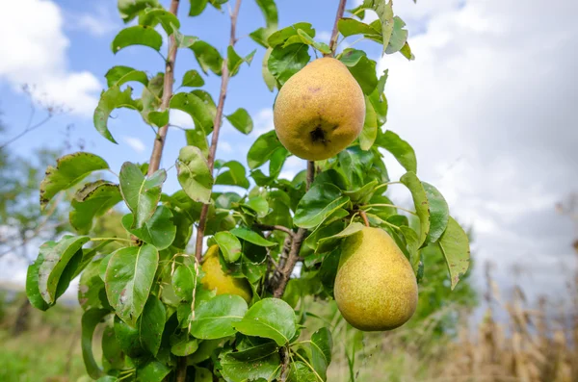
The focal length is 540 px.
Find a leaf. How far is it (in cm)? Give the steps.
Position in the image: (130, 280)
Endpoints: (122, 319), (138, 246)
Span in the image = sqrt((138 - 122)^2 + (319 - 246)^2) = 75 px
True span ≈ 6.8 cm
Depth = focal length * true span / span in the image = 540 * 6.8 / 75 = 49.0 cm
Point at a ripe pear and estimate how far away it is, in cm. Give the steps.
Position in the image: (375, 282)
Endpoints: (363, 228), (384, 329)
Span in the image = sqrt((384 - 363)^2 + (329 - 228)^2) = 103 px
True span ≈ 9.4 cm
Depth = focal length * true span / span in the image = 540 * 9.4 / 103 = 49.3 cm
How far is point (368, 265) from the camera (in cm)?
50.1
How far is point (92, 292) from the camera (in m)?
0.615
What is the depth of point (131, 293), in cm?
49.3
